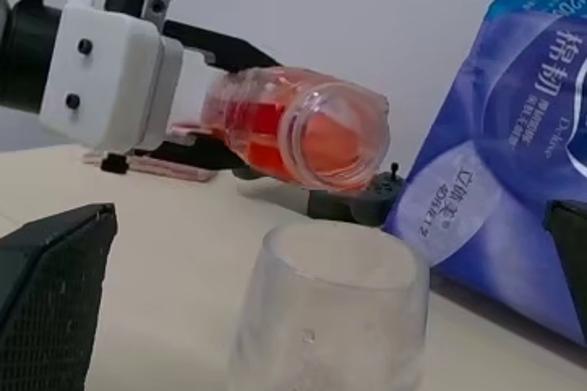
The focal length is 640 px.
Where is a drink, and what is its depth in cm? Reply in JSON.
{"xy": [273, 124], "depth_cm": 25.6}
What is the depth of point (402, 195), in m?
0.624
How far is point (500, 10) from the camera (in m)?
0.638
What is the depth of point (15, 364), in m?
0.066
